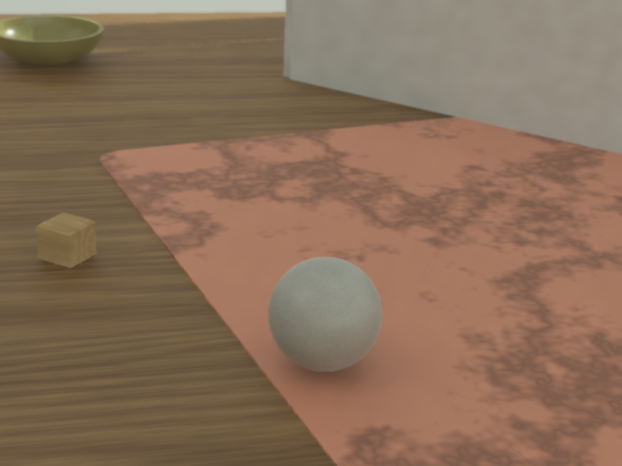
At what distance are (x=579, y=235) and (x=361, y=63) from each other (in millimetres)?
250

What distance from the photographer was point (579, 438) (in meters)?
0.397

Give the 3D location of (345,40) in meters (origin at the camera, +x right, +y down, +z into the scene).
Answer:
(0.023, -0.129, 0.764)

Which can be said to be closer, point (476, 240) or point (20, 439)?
point (20, 439)

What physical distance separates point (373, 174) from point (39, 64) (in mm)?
300

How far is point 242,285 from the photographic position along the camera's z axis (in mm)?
496

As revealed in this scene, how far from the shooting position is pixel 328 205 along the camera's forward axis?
0.586m

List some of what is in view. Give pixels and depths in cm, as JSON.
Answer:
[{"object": "block", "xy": [66, 240], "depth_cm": 49.9}, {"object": "bowl", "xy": [49, 32], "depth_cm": 85.0}]

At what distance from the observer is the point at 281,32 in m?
0.929

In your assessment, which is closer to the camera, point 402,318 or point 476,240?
point 402,318

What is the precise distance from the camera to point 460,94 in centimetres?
72.9

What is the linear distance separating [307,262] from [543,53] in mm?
324

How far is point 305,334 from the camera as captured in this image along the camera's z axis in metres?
0.409

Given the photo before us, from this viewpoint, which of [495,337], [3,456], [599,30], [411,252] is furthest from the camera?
[599,30]

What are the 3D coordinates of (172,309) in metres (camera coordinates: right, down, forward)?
(-0.057, 0.032, 0.475)

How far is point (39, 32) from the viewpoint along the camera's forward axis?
0.848 metres

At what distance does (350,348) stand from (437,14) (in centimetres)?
36.2

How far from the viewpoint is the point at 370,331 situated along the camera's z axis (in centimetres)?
41.6
